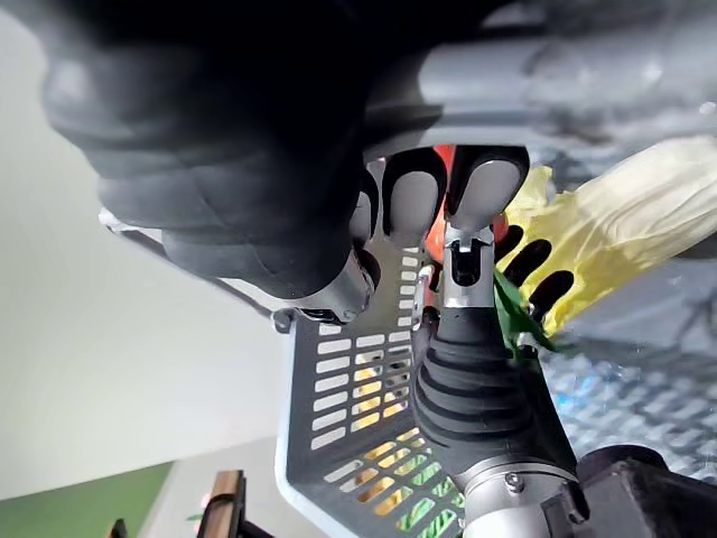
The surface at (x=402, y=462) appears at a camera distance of 326 mm.
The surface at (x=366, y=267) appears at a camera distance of 121 mm.
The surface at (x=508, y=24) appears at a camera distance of 54 mm.
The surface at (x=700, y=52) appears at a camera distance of 51 mm.
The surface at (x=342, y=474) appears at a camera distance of 300 mm.
